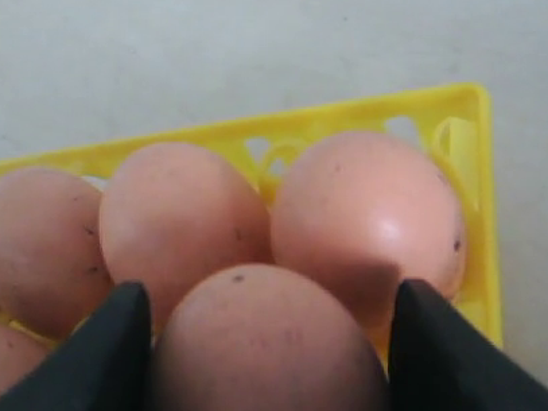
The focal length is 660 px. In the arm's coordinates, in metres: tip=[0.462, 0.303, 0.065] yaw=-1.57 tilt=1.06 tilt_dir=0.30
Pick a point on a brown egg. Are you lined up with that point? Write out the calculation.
Brown egg: at (267, 396)
Spot straight below the gripper: (273, 328)
Gap right in the picture ≈ 0.009 m
Gap up in the picture ≈ -0.018 m
Picture right, in the arm's axes = (cos(yaw), sin(yaw)) = (cos(-1.57), sin(-1.57)) = (0.001, -1.000)
Picture up, in the arm's axes = (-sin(yaw), cos(yaw)) = (1.000, 0.001)
Move = gap right · picture right + gap up · picture up = 0.009 · (0.001, -1.000) + (-0.018) · (1.000, 0.001) = (-0.018, -0.009) m
New position = tip + move = (0.462, 0.303) + (-0.018, -0.009) = (0.444, 0.294) m
Distance to move = √((-0.018)² + (-0.009)²) = 0.02012 m
Lined up (within 0.02 m)? 0.02012 ≥ 0.02, so no
